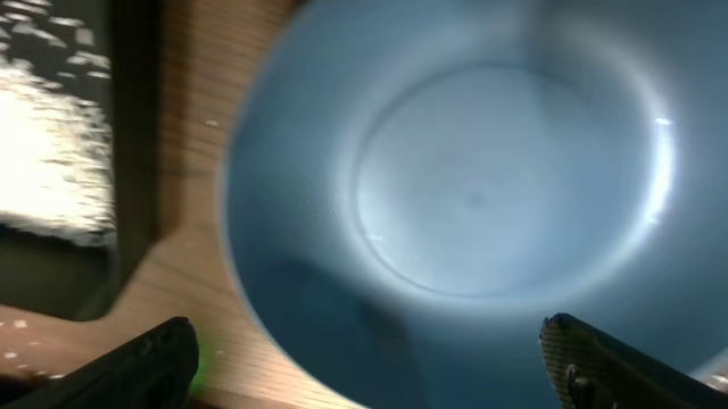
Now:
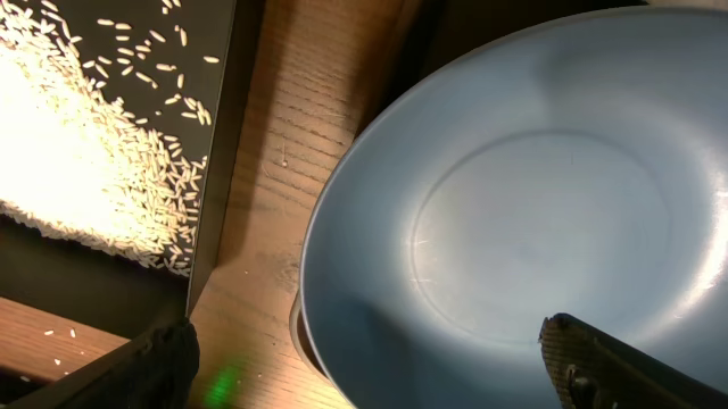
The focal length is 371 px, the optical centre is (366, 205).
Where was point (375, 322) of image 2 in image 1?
[324, 284]
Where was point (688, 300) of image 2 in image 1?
[636, 237]
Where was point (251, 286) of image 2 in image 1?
[198, 259]
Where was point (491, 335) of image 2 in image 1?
[447, 291]
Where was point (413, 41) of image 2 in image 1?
out of view
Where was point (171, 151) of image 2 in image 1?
[89, 118]
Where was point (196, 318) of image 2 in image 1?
[145, 297]
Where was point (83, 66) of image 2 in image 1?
out of view
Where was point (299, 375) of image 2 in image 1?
[259, 348]
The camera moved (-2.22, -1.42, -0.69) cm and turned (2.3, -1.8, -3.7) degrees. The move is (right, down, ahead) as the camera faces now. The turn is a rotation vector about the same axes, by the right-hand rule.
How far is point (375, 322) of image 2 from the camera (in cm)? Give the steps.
Match in image 1: (324, 284)
Lens distortion: small
With the camera's turn undone = (324, 284) rotated by (-2.3, 1.8, 3.7) degrees = (330, 297)
Parallax in x = 330 - 375 = -45 px
Pixels from centre = 330 - 366 = -36 px
Depth = (focal length * move right - pixels from centre * move ahead) / parallax = (371 * (-2.22) - (-36) * (-0.69)) / (-45) = (-823.62 - 24.84) / (-45) = -848.46 / (-45) = 18.9 cm
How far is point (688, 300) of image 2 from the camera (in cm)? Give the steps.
Match in image 1: (636, 237)
Lens distortion: small
With the camera's turn undone = (636, 237) rotated by (-2.3, 1.8, 3.7) degrees = (653, 271)
Parallax in x = 653 - 688 = -35 px
Pixels from centre = 653 - 366 = 287 px
Depth = (focal length * move right - pixels from centre * move ahead) / parallax = (371 * (-2.22) - 287 * (-0.69)) / (-35) = (-823.62 - (-198.03)) / (-35) = -625.59 / (-35) = 17.9 cm
